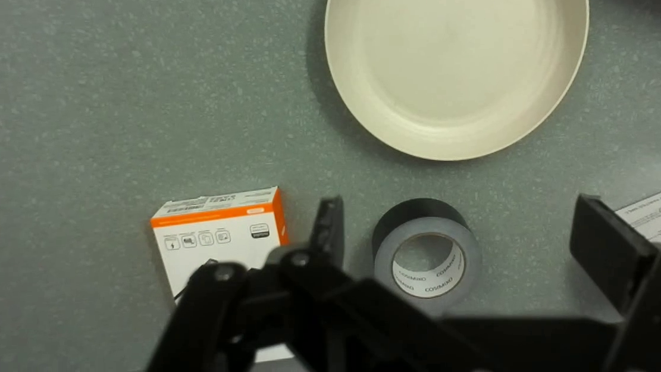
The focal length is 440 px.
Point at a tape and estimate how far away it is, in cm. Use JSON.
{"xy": [424, 216], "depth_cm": 45.3}
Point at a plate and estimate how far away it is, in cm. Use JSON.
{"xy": [458, 16], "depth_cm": 43.8}
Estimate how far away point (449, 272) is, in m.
0.503
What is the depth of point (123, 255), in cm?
51.9
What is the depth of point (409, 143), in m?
0.454
